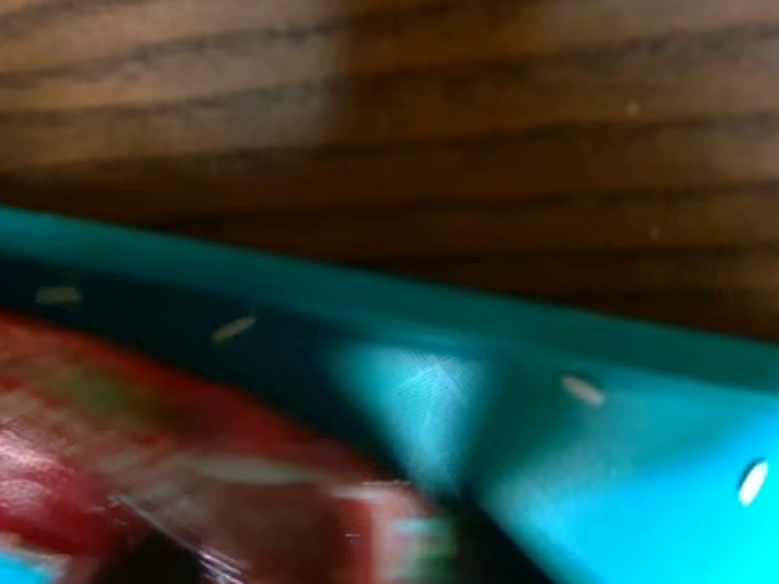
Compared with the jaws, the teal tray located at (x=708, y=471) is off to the right.
